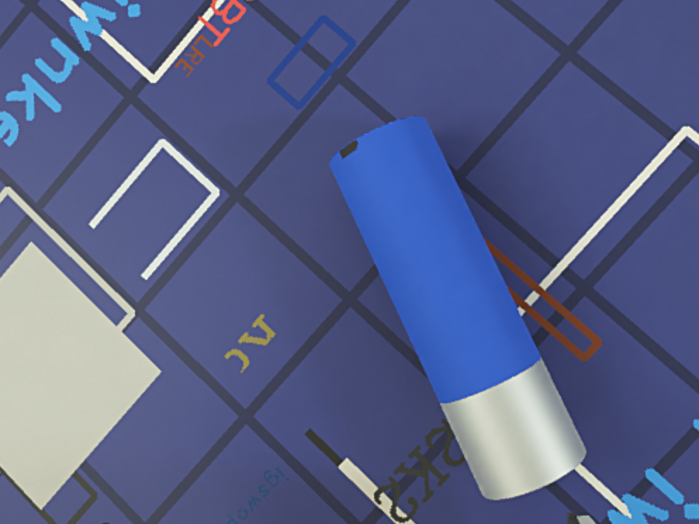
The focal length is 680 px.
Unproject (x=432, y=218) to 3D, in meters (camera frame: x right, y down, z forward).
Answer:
(0.015, -0.008, 0.121)

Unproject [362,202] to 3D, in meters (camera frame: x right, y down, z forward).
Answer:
(0.002, -0.011, 0.126)

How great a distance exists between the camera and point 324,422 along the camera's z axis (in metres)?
0.145

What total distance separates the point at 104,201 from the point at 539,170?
0.096 metres

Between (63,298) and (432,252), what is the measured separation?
88 millimetres

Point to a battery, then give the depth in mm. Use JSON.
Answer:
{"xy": [457, 309], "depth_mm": 119}

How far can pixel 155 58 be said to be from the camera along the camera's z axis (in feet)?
0.506

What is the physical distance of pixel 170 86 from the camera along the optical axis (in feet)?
0.503

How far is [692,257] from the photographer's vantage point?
13.1 cm

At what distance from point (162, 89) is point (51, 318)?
0.058 meters

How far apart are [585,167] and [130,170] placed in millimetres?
99

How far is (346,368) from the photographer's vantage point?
0.144 m

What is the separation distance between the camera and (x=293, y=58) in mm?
148

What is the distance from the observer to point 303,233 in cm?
14.7

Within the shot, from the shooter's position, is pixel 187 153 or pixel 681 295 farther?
pixel 187 153

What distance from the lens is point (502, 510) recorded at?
0.450 feet
